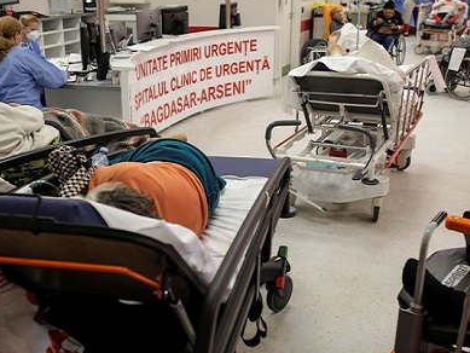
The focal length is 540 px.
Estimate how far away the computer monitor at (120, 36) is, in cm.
535.2
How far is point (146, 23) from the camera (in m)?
5.486
